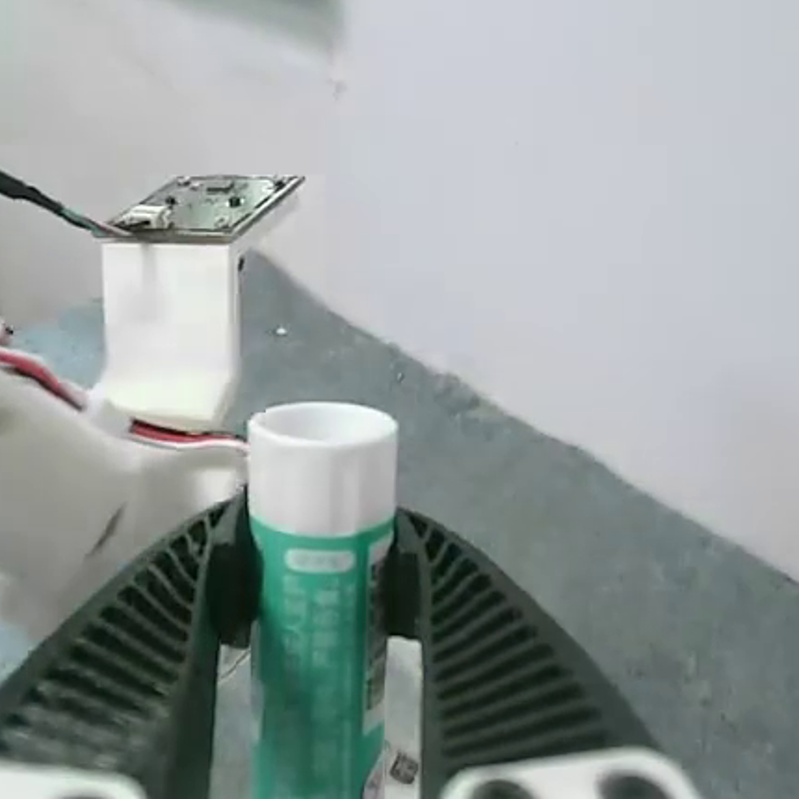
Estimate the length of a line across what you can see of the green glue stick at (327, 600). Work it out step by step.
Real span ≈ 1.7 cm
Endpoints: (259, 600), (381, 600)
Span in the image = 381 − 259 = 122 px
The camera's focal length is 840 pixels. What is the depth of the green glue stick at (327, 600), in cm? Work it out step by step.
Distance = focal length × real span ÷ span in the image = 840 × 1.7 ÷ 122 = 11.7 cm
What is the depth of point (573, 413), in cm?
53.4
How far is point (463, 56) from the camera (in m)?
0.498
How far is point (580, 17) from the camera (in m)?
0.435
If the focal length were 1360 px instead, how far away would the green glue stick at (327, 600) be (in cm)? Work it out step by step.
Distance = focal length × real span ÷ span in the image = 1360 × 1.7 ÷ 122 = 19.0 cm
